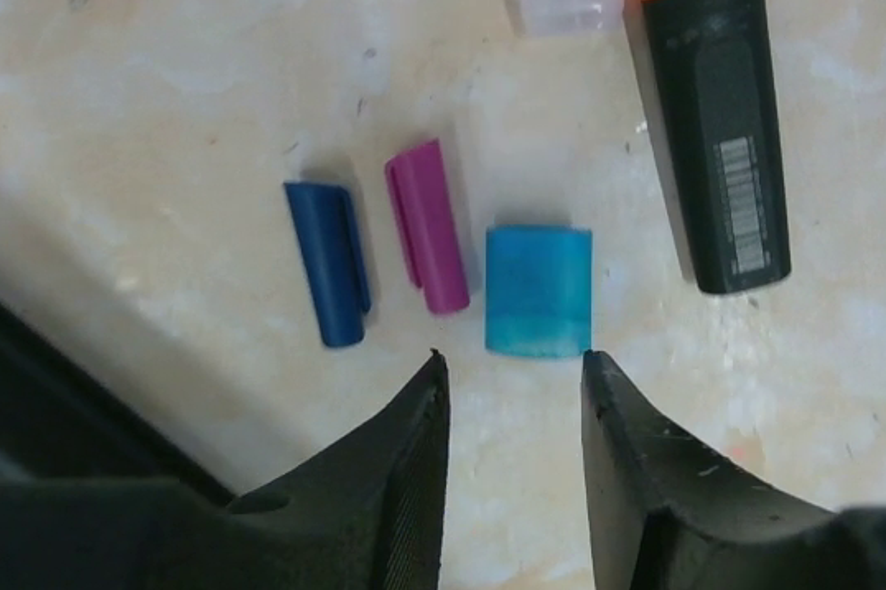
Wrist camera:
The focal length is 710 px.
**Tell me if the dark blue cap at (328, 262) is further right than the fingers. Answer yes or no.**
no

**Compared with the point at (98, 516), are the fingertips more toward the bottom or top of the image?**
top

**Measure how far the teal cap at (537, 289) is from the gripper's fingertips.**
1.1 inches

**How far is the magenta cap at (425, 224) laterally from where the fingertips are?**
left by 0.9 inches

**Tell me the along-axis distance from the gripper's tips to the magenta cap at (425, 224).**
1.4 inches

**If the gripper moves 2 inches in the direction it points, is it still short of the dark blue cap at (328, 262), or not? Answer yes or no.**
no

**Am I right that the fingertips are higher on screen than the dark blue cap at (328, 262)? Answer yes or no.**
no

